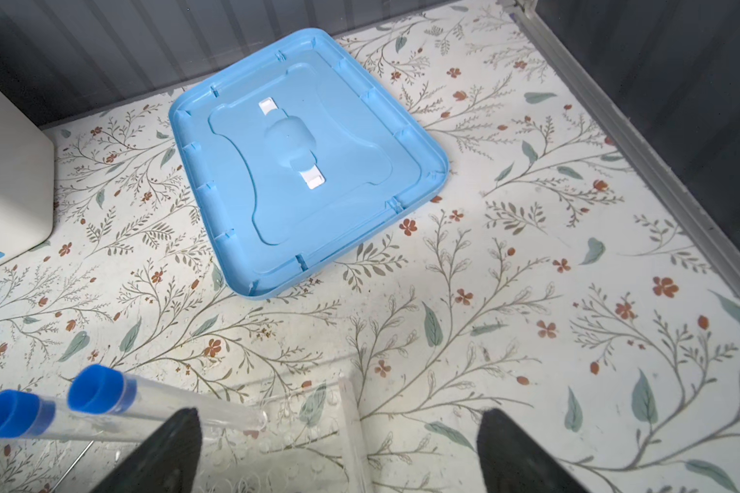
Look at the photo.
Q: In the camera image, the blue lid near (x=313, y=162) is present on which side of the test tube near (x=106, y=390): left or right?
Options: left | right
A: right
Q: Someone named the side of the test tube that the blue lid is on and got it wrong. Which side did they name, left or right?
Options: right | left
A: left
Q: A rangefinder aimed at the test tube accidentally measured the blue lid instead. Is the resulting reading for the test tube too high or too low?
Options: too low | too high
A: too high
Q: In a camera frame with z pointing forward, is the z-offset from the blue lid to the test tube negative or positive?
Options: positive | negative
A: negative
